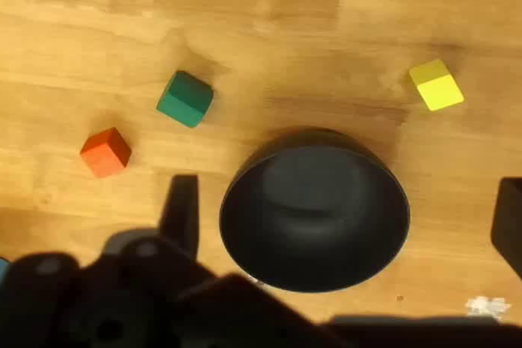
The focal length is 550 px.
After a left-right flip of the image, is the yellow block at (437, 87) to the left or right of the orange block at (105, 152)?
Left.
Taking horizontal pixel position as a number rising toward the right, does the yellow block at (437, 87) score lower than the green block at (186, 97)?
No.
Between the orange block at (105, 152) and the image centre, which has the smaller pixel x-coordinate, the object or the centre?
The object.
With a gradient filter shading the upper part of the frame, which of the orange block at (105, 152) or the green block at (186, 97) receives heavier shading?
The green block.
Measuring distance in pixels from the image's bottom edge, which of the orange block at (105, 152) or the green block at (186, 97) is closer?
The orange block.
